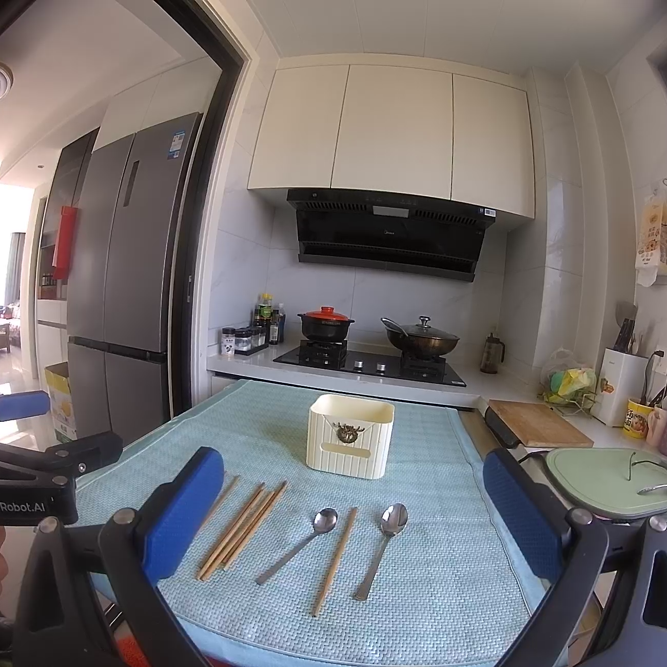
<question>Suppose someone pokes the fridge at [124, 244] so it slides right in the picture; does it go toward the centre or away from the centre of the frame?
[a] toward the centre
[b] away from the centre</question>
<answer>[a]</answer>
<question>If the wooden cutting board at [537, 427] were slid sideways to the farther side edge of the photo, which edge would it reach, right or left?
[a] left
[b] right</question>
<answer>[a]</answer>
